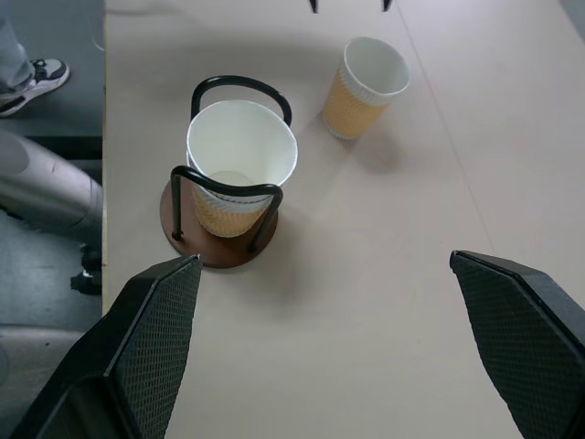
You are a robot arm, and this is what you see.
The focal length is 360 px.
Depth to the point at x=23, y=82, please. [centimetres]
96.0 cm
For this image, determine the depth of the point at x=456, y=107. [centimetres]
47.0 cm
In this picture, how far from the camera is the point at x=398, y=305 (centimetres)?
34.8 cm
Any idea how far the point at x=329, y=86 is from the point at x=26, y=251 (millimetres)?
942 mm
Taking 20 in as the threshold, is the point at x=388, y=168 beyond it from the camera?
no
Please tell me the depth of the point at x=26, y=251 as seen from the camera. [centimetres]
94.8 cm
